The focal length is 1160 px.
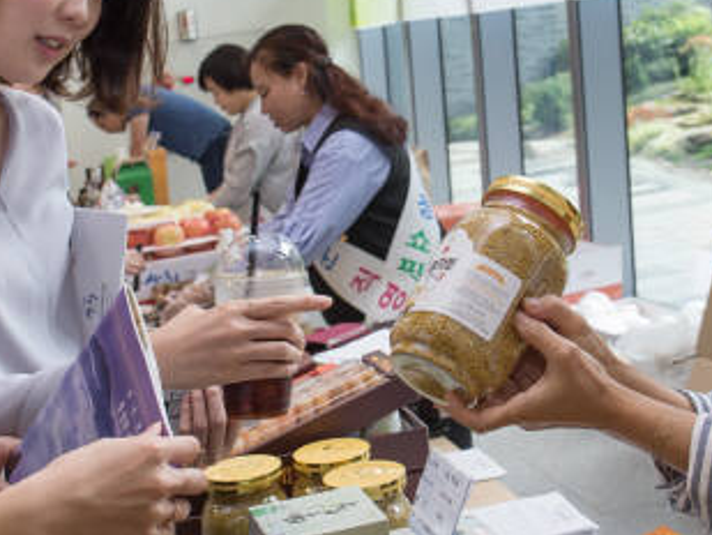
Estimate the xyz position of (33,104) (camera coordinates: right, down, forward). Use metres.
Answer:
(-0.45, -0.23, 1.63)

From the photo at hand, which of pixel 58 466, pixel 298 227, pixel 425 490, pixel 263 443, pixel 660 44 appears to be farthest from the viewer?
pixel 660 44

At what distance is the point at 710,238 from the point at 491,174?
194 centimetres

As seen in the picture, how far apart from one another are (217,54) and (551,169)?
1.89m

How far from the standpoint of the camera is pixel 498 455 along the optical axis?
13.7 feet

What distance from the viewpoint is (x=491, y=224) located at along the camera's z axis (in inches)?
40.1

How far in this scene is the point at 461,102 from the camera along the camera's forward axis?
24.4 feet

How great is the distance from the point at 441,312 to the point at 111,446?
0.98 feet

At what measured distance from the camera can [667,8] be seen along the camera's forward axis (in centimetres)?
499

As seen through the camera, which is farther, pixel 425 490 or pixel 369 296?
pixel 369 296

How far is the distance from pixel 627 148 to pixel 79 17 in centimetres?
428

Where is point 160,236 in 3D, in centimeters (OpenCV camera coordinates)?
(-68, -11, 403)

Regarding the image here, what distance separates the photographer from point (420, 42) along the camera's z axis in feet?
25.7

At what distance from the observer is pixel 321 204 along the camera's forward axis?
3.24 metres

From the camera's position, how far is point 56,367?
1.40 m

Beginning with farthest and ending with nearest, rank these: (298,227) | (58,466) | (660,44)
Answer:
(660,44) > (298,227) > (58,466)

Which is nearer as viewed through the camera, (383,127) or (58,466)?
(58,466)

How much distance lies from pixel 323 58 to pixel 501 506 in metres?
2.33

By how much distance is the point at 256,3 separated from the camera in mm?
8603

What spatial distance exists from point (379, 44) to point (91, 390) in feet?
26.5

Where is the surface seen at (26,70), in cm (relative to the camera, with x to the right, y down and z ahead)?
(-43, -26, 153)

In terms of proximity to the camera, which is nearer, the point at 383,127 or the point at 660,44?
the point at 383,127

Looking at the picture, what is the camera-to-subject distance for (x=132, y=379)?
0.93 meters
